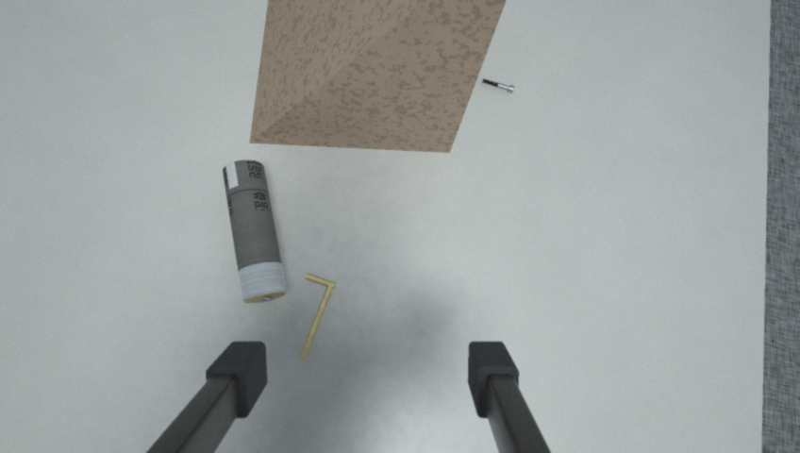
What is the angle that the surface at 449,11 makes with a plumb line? 0 deg
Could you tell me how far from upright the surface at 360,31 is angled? 38 deg
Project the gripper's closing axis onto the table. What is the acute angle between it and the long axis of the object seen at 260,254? 76 deg
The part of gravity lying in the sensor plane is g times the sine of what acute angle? 17 deg
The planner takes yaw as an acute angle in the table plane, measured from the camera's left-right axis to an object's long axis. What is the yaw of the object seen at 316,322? 71 deg
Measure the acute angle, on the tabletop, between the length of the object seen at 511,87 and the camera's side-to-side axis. 17 deg
